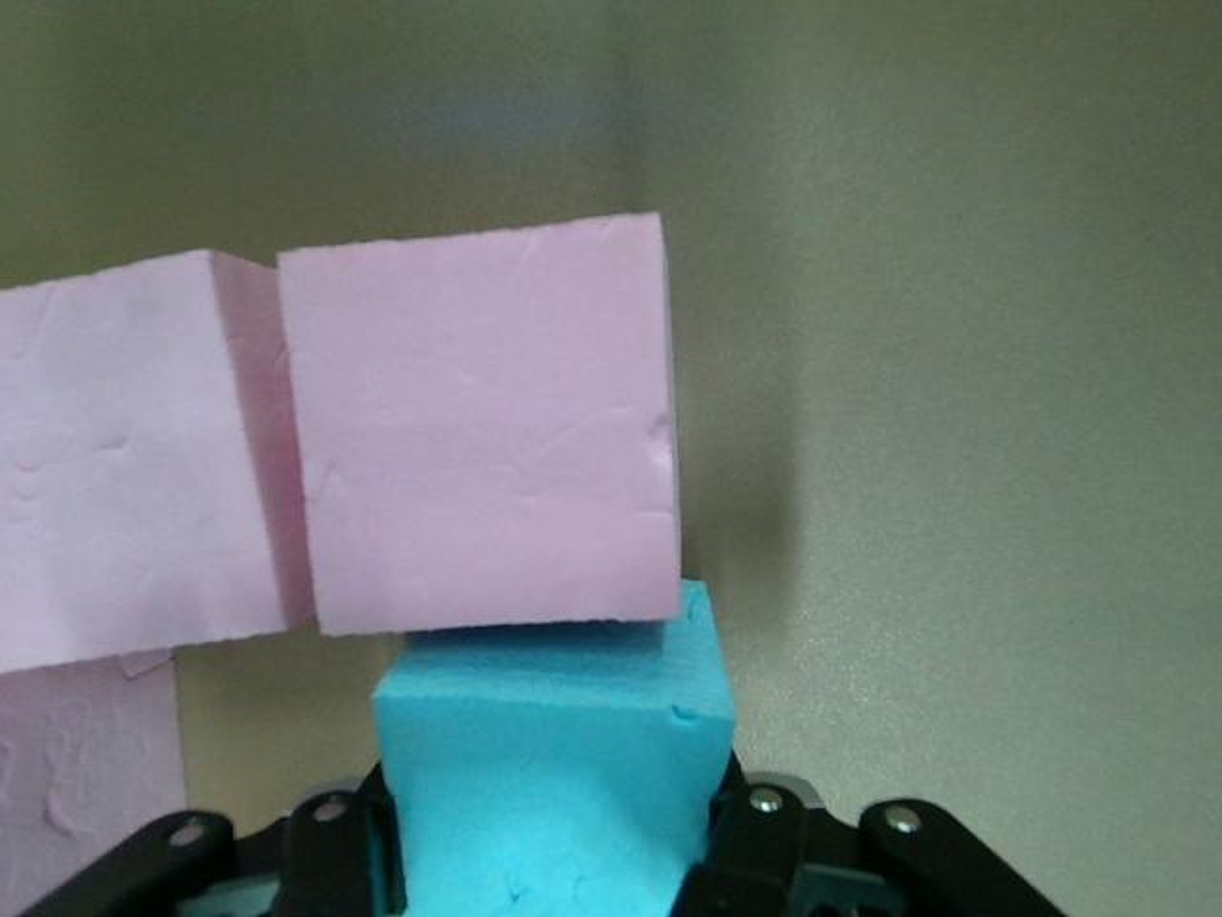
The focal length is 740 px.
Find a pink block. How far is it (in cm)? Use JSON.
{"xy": [482, 377], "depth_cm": 11.2}
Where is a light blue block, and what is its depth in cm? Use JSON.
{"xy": [558, 753], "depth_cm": 11.8}
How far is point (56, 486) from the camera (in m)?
0.12
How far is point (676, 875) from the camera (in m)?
0.12
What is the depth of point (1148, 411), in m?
0.16
